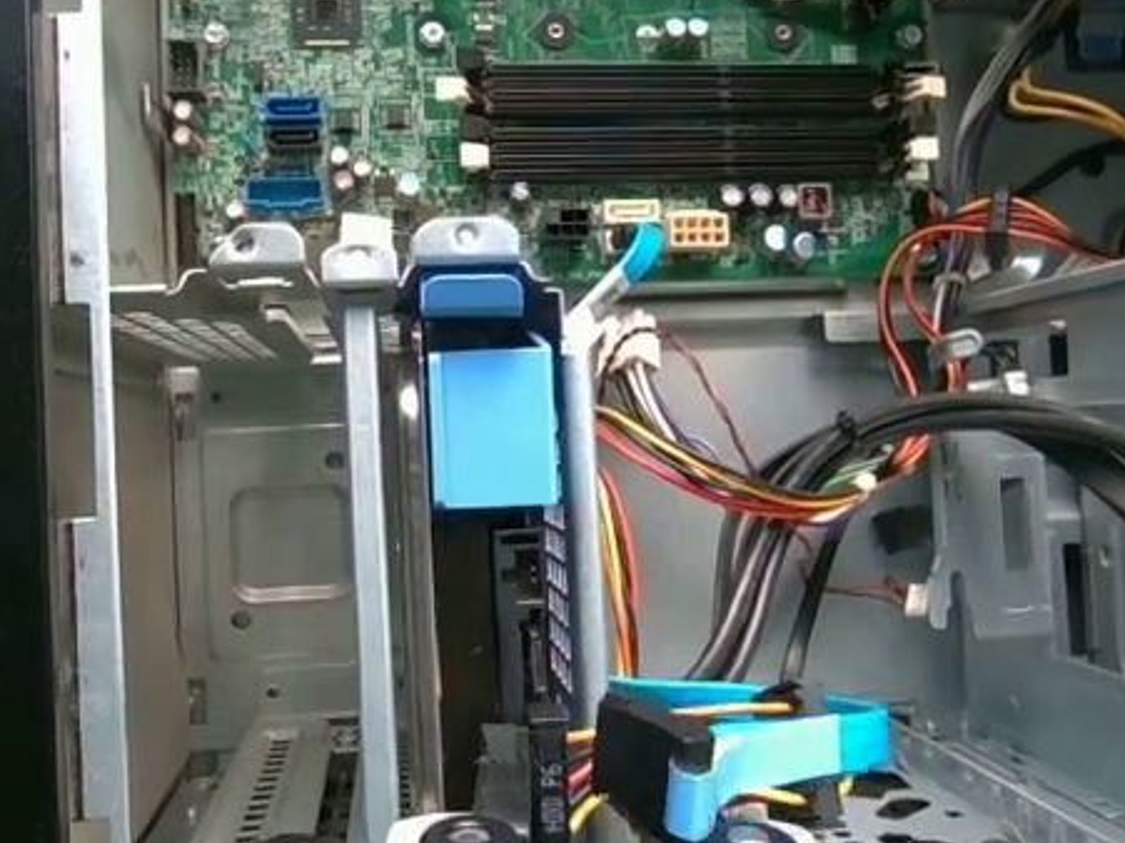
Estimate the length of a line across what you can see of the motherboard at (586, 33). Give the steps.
True span ≈ 24.4 cm
Endpoints: (168, 33), (924, 33)
Span in pixels = 924 - 168 = 756 px
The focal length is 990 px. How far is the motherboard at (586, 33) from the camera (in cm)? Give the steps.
Distance = focal length * true span / span in pixels = 990 * 24.4 / 756 = 32.0 cm
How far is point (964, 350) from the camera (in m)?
0.292
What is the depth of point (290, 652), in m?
0.310
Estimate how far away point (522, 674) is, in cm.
16.8
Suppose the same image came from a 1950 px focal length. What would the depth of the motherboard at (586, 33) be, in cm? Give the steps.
Distance = focal length * true span / span in pixels = 1950 * 24.4 / 756 = 62.9 cm
